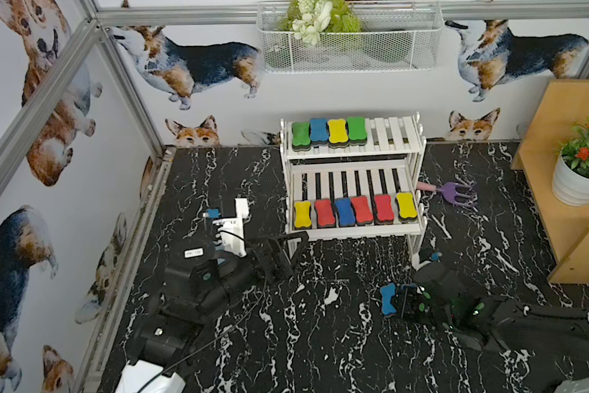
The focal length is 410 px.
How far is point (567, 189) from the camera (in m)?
0.961
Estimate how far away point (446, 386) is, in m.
0.819
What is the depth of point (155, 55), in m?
1.039
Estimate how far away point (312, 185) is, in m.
0.983
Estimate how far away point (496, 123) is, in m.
1.240
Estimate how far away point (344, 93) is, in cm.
114.4
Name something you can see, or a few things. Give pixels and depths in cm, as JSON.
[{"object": "purple pink toy rake", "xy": [452, 190], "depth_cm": 113.1}, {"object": "white wire basket", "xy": [389, 28], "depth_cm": 95.5}, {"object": "artificial fern white flowers", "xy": [316, 11], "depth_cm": 80.6}, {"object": "wooden corner shelf", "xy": [585, 249], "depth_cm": 83.1}]
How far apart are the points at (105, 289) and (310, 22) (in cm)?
78.2
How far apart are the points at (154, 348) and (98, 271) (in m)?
0.563
